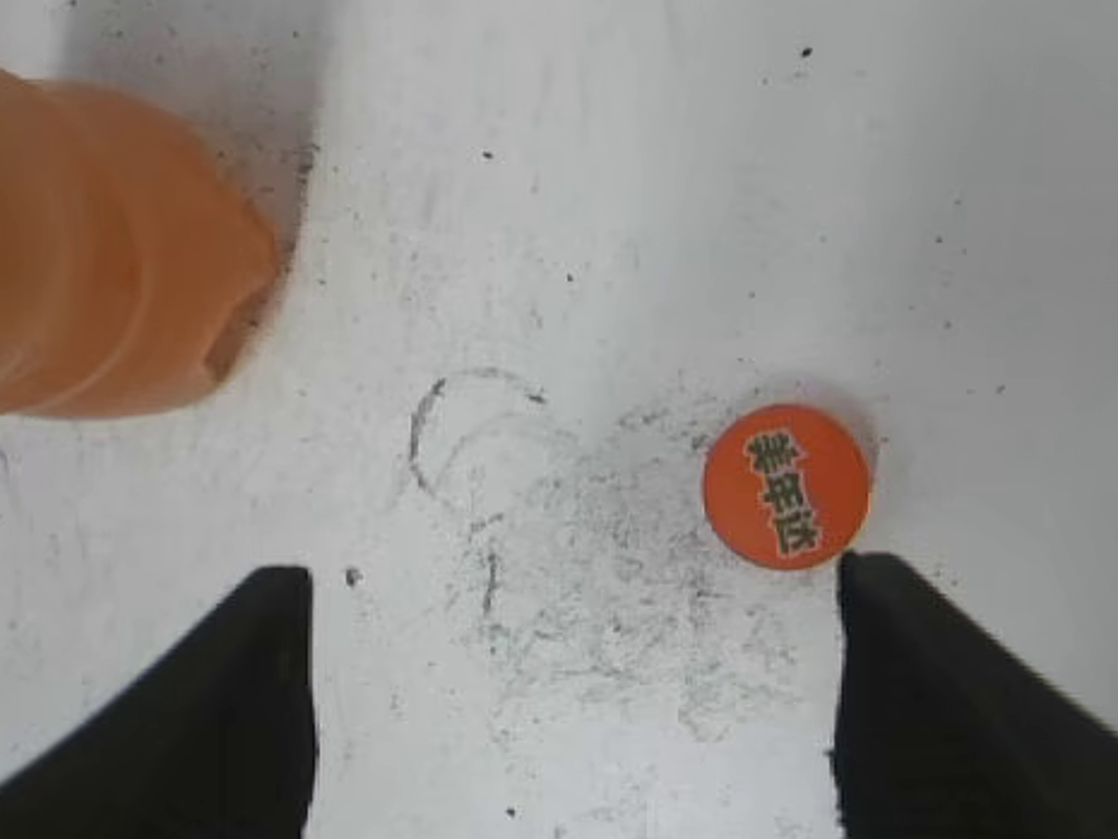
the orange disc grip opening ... 3 cm
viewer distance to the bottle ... 16 cm
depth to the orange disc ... 20 cm
